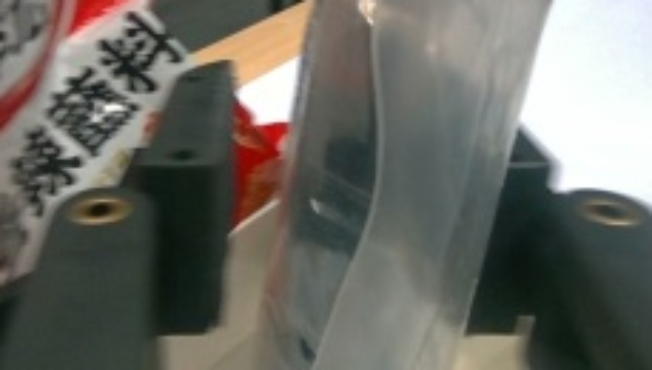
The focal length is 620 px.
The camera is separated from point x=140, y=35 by 22 centimeters.
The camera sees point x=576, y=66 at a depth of 46 centimeters.
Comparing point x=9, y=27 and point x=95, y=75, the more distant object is point x=95, y=75.
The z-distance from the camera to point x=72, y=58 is 22 centimeters.
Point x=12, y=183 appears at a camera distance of 20 centimeters.
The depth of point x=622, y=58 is 48 centimeters.
